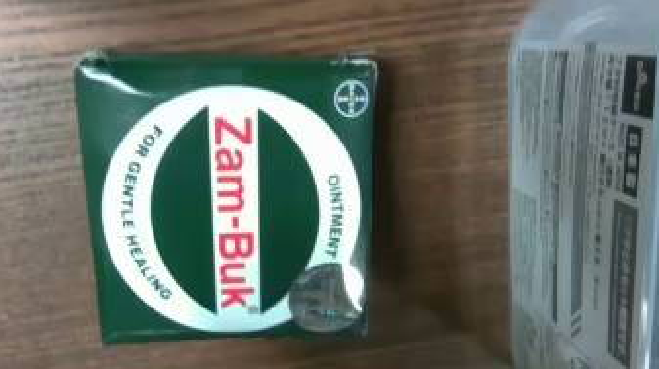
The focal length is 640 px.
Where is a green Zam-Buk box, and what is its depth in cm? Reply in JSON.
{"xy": [223, 137], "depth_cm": 13.0}
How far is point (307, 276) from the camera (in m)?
0.142
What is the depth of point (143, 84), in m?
0.126
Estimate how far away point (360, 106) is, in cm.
13.2
